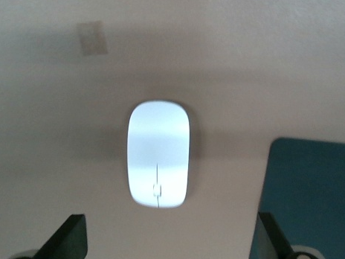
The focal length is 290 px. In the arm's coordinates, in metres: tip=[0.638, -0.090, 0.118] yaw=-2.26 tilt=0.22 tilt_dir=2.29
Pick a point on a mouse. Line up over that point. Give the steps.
Mouse: pixel (159, 153)
Going straight down, the gripper lands at: (184, 139)
Error right in the picture ≈ -0.024 m
Error up in the picture ≈ -0.013 m
Picture right, in the arm's axes = (cos(yaw), sin(yaw)) = (cos(-2.26), sin(-2.26)) = (-0.636, -0.772)
Picture up, in the arm's axes = (-sin(yaw), cos(yaw)) = (0.772, -0.636)
Move = error right × picture right + error up × picture up = -0.024 × (-0.636, -0.772) + (-0.013) × (0.772, -0.636) = (0.005, 0.027) m
New position = tip + move = (0.638, -0.090) + (0.005, 0.027) = (0.643, -0.063) m
Length of the move = √(0.005² + 0.027²) = 0.027 m
Lined up before moving (within 0.02 m)? 0.027 ≥ 0.02, so no
